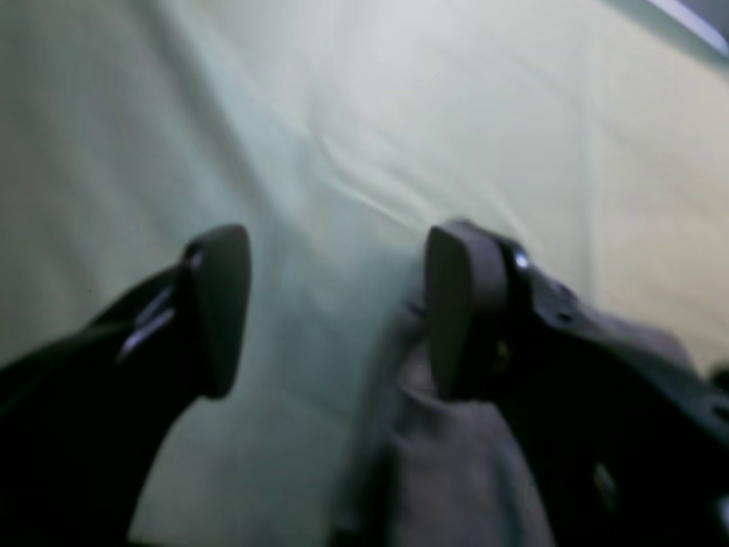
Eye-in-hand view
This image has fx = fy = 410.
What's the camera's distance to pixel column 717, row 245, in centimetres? About 41.0 centimetres from the camera.
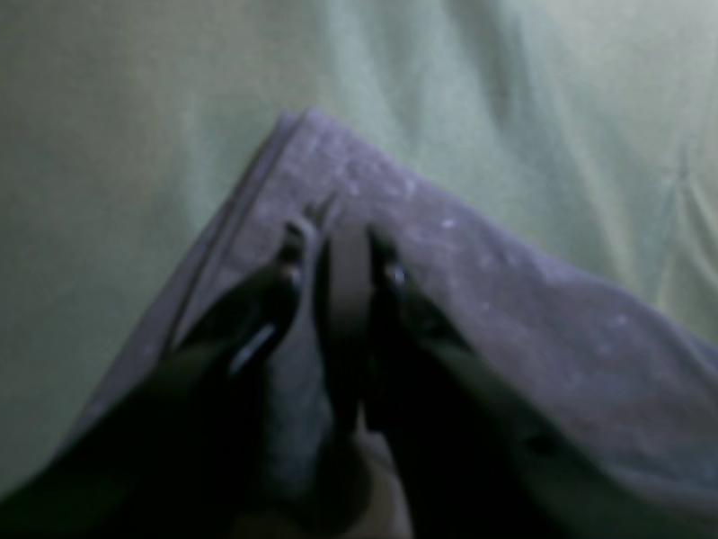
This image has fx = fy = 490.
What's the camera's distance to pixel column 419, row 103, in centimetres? About 19.6 centimetres from the camera.
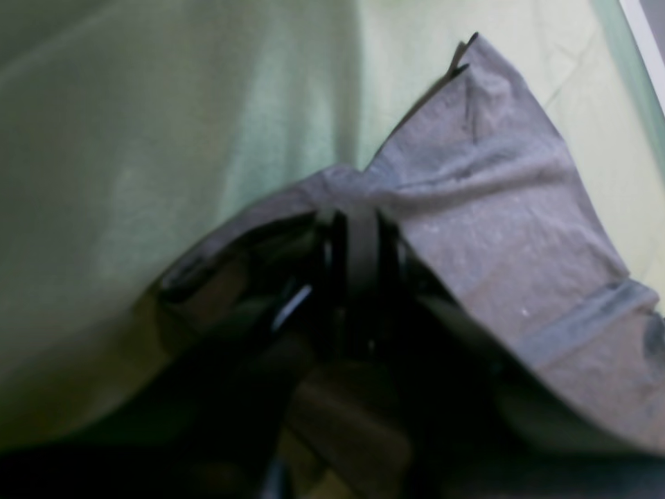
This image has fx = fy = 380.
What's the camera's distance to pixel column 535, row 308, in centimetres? About 32.4 centimetres from the camera.
